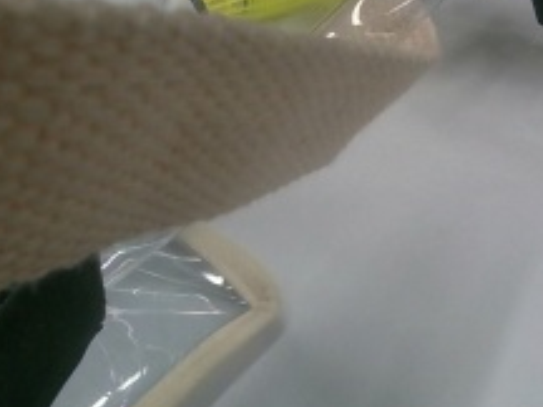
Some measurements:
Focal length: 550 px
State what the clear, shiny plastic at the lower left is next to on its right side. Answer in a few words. A pale cream edging
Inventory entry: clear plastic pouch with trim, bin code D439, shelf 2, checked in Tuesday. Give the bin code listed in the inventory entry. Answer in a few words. Bin code D439
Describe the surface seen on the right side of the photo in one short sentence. It is a plain, smooth, pale grey or white surface.
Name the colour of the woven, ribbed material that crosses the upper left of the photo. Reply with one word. Beige
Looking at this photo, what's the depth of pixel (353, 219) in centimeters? The depth is 20.7 centimetres.
